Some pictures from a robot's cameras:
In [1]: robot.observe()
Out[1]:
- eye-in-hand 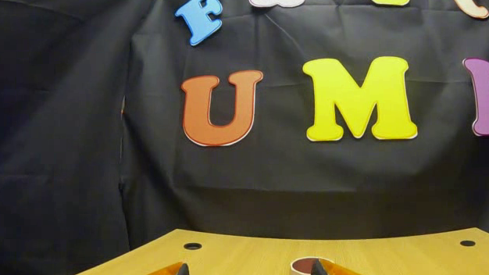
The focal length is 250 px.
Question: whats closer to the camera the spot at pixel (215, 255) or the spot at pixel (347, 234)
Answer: The spot at pixel (215, 255) is the nearer one.

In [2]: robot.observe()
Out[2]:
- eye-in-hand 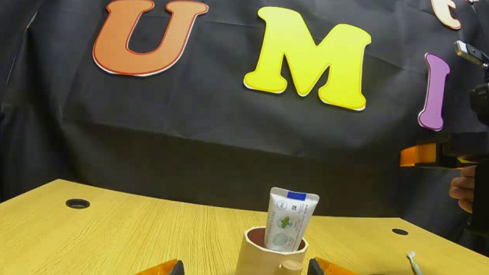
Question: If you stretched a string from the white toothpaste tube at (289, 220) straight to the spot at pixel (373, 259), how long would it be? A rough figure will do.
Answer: I'd say 30 cm.

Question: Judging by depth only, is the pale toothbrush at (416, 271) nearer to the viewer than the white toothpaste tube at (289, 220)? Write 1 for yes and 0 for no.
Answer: 0

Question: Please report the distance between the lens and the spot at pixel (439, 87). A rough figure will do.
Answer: 66 cm, roughly.

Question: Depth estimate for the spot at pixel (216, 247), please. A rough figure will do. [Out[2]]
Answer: Estimated at 37 cm.

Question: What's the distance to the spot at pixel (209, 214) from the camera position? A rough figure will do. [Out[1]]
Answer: Around 77 cm.

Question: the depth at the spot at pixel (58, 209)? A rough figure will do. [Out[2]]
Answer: The depth is 35 cm.

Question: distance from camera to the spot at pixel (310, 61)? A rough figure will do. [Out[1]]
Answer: About 76 cm from the camera.

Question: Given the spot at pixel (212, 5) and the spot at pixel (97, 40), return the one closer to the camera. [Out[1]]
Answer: Going with the spot at pixel (97, 40).

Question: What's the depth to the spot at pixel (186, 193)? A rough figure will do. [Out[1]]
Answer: Depth: 80 cm.

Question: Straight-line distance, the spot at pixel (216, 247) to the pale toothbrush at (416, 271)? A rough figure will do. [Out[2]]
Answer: Estimated: 38 cm.

